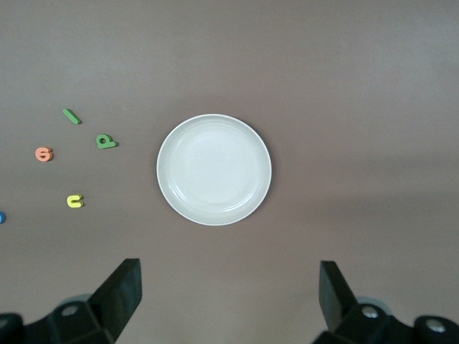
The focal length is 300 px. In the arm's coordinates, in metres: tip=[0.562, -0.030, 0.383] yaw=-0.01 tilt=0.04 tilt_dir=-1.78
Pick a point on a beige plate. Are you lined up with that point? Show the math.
Beige plate: at (214, 169)
Going straight down, the gripper lands at: (246, 156)
Offset right in the picture ≈ -0.058 m
Offset up in the picture ≈ -0.023 m
Picture right, in the arm's axes = (cos(yaw), sin(yaw)) = (cos(-0.01), sin(-0.01)) = (1.000, -0.010)
Picture up, in the arm's axes = (-sin(yaw), cos(yaw)) = (0.010, 1.000)
Move = offset right × picture right + offset up × picture up = -0.058 × (1.000, -0.010) + (-0.023) × (0.010, 1.000) = (-0.058, -0.022) m
Goal = tip + move = (0.562, -0.030) + (-0.058, -0.022) = (0.504, -0.052) m
Length of the move = √((-0.058)² + (-0.022)²) = 0.062 m
Lined up (within 0.02 m)? 0.062 ≥ 0.02, so no
